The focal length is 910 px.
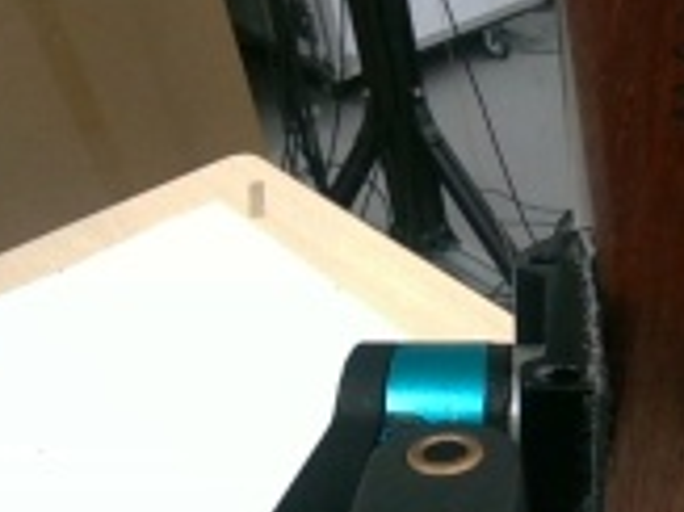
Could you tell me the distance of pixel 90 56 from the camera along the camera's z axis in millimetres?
2045

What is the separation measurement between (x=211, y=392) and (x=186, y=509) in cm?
9.7

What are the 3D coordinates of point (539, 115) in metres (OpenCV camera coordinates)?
(0.496, -0.356, 2.260)

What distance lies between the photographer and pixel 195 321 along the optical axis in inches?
26.58

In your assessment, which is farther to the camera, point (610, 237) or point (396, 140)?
point (396, 140)

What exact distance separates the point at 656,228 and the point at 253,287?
2.039 ft

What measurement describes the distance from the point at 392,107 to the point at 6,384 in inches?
42.23

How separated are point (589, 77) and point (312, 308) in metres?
0.583

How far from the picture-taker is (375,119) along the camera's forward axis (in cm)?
165.6

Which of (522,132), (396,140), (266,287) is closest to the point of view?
(266,287)

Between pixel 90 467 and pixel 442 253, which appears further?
pixel 442 253

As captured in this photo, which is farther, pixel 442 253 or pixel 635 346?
pixel 442 253

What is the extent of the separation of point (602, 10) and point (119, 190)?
7.145 ft

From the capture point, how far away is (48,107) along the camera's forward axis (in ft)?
6.740

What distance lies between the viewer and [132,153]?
7.117 ft

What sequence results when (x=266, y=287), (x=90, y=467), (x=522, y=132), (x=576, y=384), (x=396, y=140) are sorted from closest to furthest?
(x=576, y=384), (x=90, y=467), (x=266, y=287), (x=396, y=140), (x=522, y=132)

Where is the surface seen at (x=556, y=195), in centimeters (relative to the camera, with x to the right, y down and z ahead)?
(46.1, -13.3, 192.9)

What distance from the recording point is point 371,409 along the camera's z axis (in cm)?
8.6

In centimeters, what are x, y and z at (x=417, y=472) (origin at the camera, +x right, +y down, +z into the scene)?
(0.6, 1.6, 6.7)

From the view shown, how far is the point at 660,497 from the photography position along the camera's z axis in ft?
0.322

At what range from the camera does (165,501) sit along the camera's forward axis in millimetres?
534

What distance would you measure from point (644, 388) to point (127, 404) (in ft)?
1.809

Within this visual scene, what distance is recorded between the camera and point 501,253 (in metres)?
1.635
